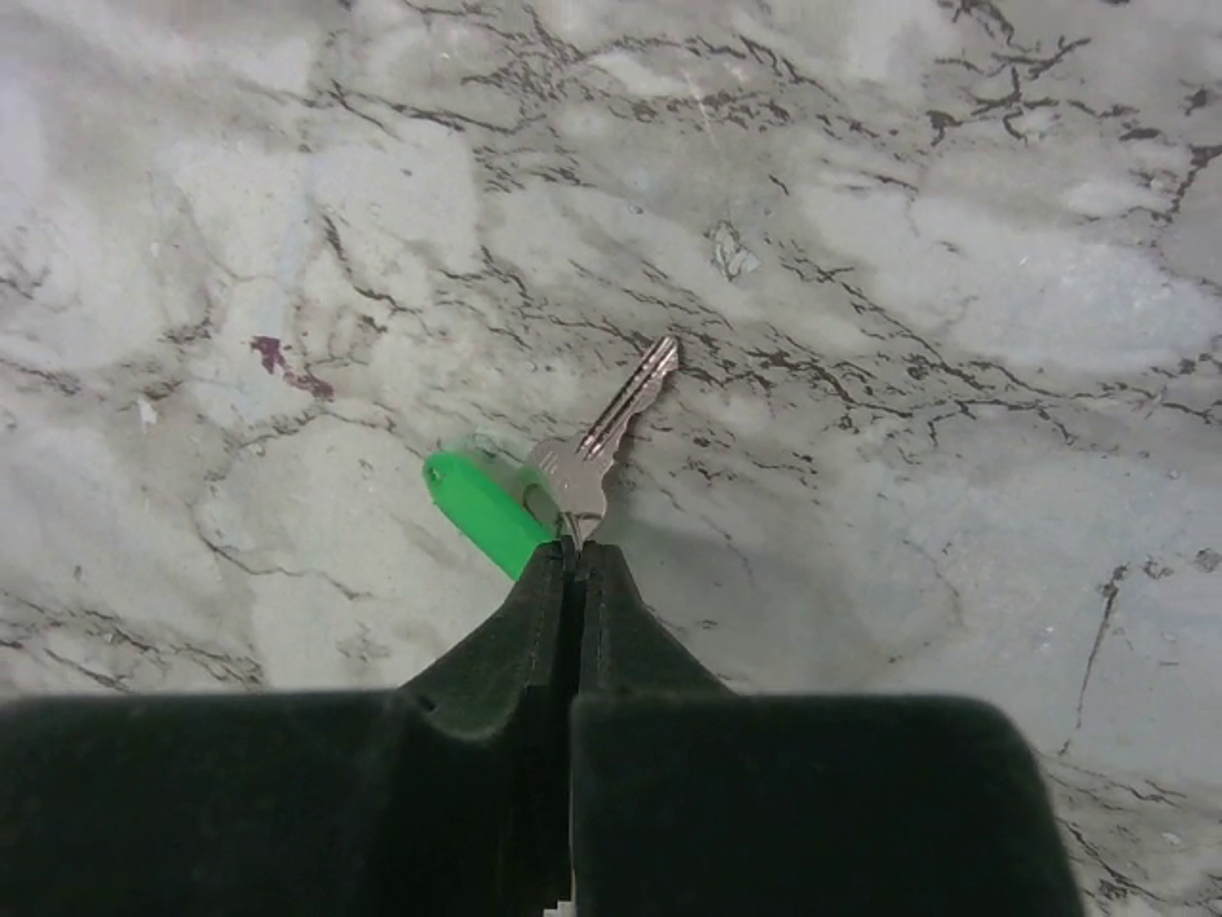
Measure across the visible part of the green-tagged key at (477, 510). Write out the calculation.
Actual size ≈ 1.3 cm
Edges: (460, 530), (500, 487)
Size in pixels = sqrt((500 - 460)^2 + (530 - 487)^2) = 59 px
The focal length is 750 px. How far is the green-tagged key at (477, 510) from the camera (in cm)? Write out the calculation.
Distance from the camera = focal length * actual size / size in pixels = 750 * 1.3 / 59 = 16.5 cm
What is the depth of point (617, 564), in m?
0.127
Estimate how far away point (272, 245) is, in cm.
17.6
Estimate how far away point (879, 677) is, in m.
0.163
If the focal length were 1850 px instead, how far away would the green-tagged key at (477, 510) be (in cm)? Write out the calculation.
Distance from the camera = focal length * actual size / size in pixels = 1850 * 1.3 / 59 = 40.8 cm
